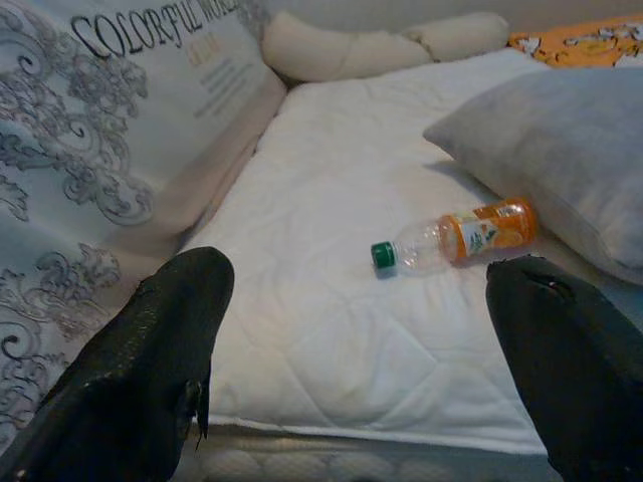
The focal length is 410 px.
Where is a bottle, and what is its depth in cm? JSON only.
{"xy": [425, 246], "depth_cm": 47.9}
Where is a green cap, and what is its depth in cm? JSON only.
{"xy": [383, 253], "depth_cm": 45.3}
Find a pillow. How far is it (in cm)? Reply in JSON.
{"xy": [553, 138], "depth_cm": 40.9}
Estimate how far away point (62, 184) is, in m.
0.434
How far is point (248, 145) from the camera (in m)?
0.874
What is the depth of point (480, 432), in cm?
36.5
